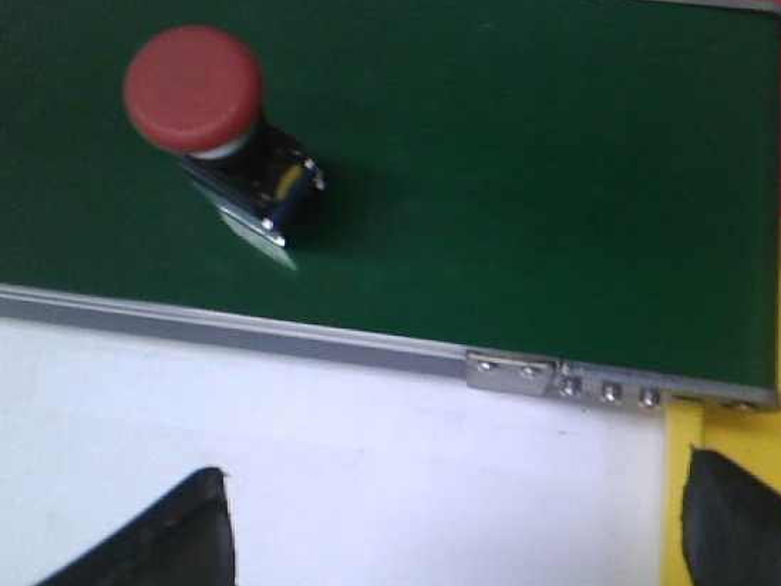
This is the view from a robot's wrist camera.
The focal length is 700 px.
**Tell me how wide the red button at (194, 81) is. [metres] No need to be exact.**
Approx. 0.04 metres

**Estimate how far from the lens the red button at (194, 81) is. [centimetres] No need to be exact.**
Approx. 19 centimetres

